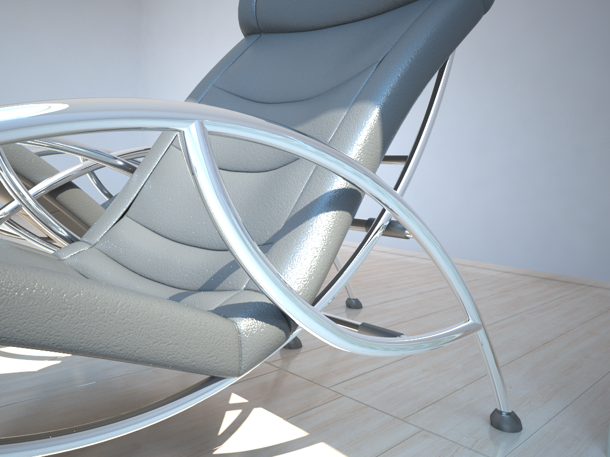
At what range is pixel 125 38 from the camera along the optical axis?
6.48 meters

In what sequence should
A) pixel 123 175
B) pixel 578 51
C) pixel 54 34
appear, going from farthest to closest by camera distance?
pixel 123 175 → pixel 54 34 → pixel 578 51

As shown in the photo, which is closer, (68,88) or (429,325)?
(429,325)

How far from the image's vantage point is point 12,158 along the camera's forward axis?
4.45 feet

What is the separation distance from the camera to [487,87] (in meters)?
3.50

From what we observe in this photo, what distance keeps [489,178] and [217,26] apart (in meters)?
3.44

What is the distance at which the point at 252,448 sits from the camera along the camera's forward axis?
1.15m

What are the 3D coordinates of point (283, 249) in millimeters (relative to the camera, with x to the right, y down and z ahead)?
(-32, 31, 801)

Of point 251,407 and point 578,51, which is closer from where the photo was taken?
point 251,407

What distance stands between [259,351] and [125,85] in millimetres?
6513

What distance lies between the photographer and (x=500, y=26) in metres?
3.42

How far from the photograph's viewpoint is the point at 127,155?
5.05ft

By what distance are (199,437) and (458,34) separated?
3.30 ft

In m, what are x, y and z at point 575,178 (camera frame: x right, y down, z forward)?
(1.61, -0.30, 3.15)

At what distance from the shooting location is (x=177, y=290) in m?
0.91

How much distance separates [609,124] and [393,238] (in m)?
1.65

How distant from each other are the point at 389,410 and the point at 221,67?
99 cm

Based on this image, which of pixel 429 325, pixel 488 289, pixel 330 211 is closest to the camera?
pixel 330 211

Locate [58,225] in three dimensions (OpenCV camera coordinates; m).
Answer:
(-0.57, -0.01, 1.22)

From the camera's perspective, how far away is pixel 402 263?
3632 mm

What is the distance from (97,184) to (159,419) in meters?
1.81

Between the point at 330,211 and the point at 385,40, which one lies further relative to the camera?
the point at 385,40

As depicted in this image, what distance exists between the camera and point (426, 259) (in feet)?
12.7
